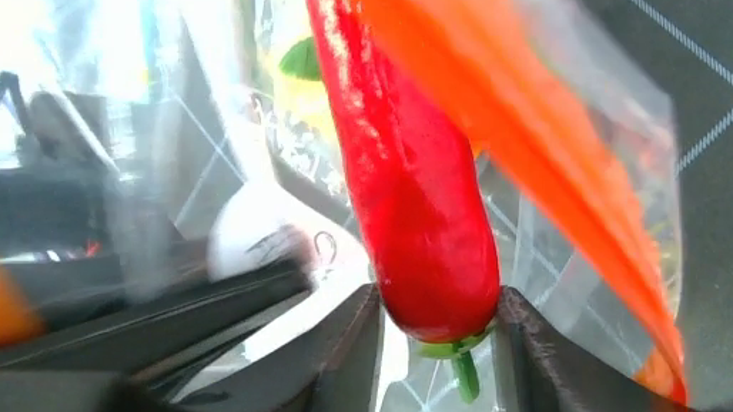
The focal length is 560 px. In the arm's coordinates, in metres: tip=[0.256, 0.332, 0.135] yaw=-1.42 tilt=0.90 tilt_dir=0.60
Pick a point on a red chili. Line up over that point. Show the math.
Red chili: pixel (408, 158)
Going straight down, the gripper lands at: (567, 249)
Error right in the image ≈ 0.007 m, after correcting for the viewing angle (in raw pixels, the point is left of the landing spot)
Error up in the image ≈ 0.035 m
Image right, in the arm's axes = (cos(yaw), sin(yaw)) = (cos(-1.42), sin(-1.42)) = (0.150, -0.989)
Image up, in the arm's axes = (-sin(yaw), cos(yaw)) = (0.989, 0.150)
Move = error right × image right + error up × image up = 0.007 × (0.150, -0.989) + 0.035 × (0.989, 0.150) = (0.036, -0.002) m
Goal = tip + move = (0.256, 0.332) + (0.036, -0.002) = (0.292, 0.330) m
Length of the move = √(0.036² + (-0.002)²) = 0.036 m
Lined up before the move (within 0.02 m)? 0.036 ≥ 0.02, so no
